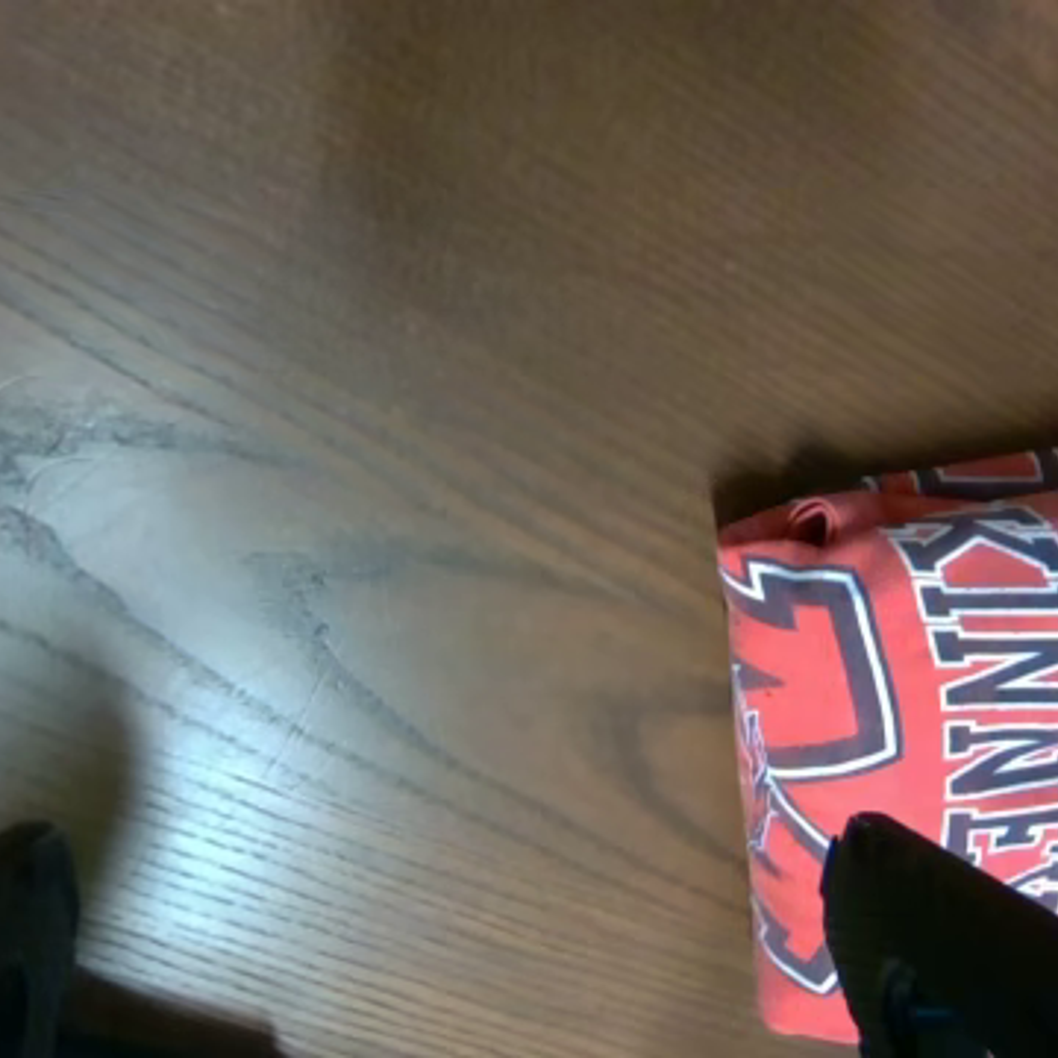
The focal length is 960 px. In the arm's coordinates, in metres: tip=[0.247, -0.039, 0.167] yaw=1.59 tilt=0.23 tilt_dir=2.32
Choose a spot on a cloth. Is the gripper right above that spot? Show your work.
Cloth: at (1056, 636)
Going straight down, the gripper lands at: (340, 460)
Error right in the picture ≈ 0.173 m
Error up in the picture ≈ -0.032 m
Picture right, in the arm's axes = (cos(yaw), sin(yaw)) = (cos(1.59), sin(1.59)) = (-0.019, 1.000)
Picture up, in the arm's axes = (-sin(yaw), cos(yaw)) = (-1.000, -0.019)
Move = error right * picture right + error up * picture up = 0.173 * (-0.019, 1.000) + (-0.032) * (-1.000, -0.019) = (0.029, 0.174) m
Target = tip + move = (0.247, -0.039) + (0.029, 0.174) = (0.276, 0.135) m
Length of the move = sqrt(0.029^2 + 0.174^2) = 0.176 m
Lined up (within 0.02 m)? 0.176 >= 0.02, so no
